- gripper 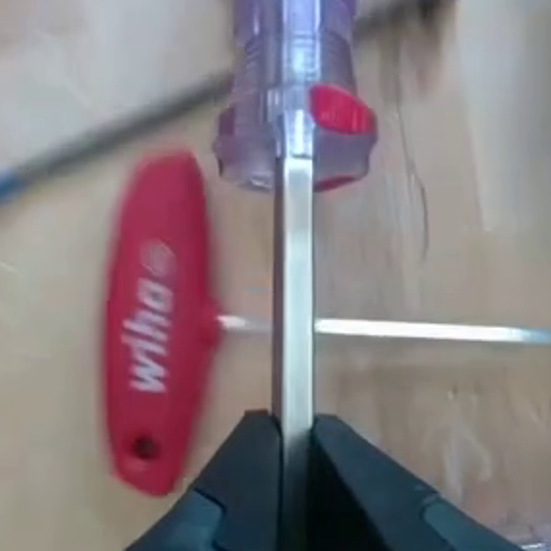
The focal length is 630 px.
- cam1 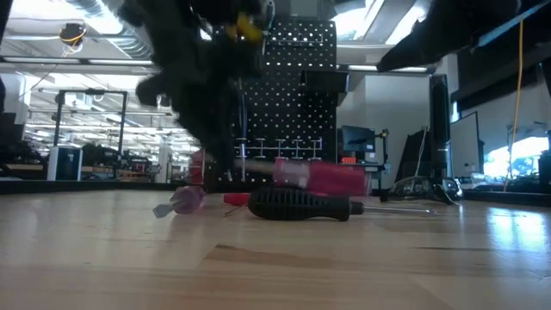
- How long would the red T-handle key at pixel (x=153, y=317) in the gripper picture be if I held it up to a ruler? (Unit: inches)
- 3.1 inches
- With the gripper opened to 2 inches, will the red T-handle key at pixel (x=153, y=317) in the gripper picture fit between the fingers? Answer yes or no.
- yes
